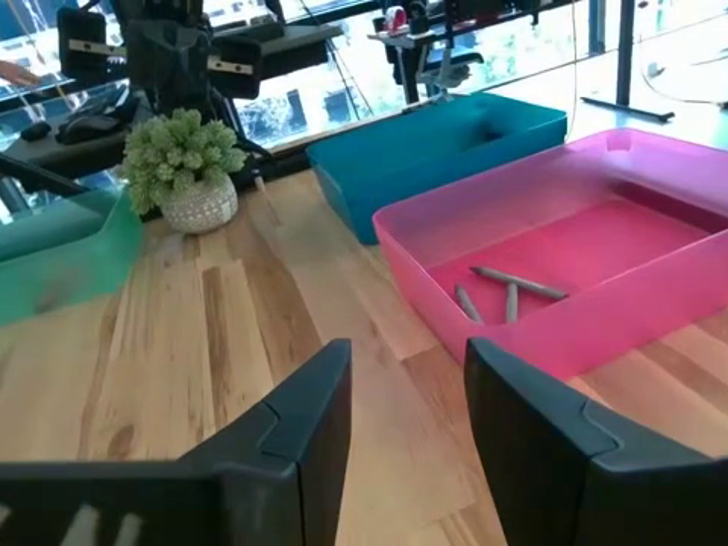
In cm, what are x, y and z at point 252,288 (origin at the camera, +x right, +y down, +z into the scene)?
(-10.7, 1.5, 47.3)

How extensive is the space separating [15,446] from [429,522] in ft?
0.991

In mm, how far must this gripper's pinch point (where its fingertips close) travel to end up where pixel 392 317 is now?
276

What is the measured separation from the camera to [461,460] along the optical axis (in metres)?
0.265

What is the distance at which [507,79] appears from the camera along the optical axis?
4.002m

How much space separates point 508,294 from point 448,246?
8.5 cm

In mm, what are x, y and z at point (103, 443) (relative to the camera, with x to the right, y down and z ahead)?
(-177, 116, 332)

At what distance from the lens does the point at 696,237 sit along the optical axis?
38.6cm

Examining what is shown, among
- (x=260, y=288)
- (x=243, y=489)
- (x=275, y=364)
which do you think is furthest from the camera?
(x=260, y=288)

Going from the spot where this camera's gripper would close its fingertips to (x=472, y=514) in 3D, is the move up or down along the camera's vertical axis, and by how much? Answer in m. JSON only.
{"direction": "down", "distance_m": 0.100}

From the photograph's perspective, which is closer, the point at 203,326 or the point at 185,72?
the point at 203,326

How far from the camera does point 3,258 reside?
2.163ft

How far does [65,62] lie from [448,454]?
48.4 cm

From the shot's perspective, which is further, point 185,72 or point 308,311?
point 185,72

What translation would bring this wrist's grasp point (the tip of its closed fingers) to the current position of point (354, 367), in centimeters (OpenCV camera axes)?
(-1.8, 4.8, 23.7)

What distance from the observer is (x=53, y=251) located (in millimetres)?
500

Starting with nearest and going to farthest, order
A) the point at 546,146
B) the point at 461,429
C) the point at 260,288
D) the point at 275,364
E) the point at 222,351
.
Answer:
the point at 461,429 < the point at 275,364 < the point at 222,351 < the point at 260,288 < the point at 546,146

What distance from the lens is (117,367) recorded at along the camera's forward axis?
1.334 feet

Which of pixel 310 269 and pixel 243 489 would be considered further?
pixel 310 269

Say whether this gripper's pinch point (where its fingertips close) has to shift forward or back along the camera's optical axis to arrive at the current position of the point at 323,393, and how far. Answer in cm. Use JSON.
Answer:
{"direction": "back", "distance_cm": 3.3}

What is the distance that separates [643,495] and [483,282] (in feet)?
1.172

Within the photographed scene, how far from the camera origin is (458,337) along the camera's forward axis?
29.8 centimetres

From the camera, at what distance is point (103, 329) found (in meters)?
0.467

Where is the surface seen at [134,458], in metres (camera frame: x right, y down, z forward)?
(-0.148, 0.120, 0.315)

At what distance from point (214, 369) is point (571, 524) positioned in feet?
1.144

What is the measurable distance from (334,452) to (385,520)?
0.631 feet

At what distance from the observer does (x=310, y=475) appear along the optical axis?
0.062m
